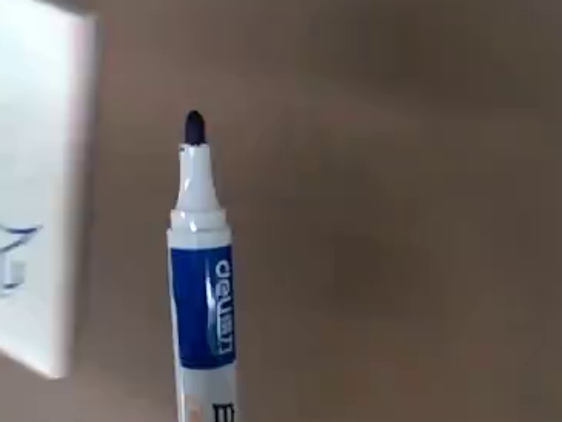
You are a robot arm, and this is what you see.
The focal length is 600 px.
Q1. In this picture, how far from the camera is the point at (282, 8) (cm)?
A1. About 21.2 cm.

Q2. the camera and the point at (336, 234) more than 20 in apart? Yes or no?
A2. no

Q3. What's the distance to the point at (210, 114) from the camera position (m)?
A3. Close to 0.239 m.

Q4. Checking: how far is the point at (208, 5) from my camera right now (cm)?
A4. Estimated at 22.4 cm.

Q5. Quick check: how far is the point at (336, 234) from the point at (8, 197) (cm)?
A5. Close to 17.0 cm.

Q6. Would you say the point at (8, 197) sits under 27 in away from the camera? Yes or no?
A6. yes

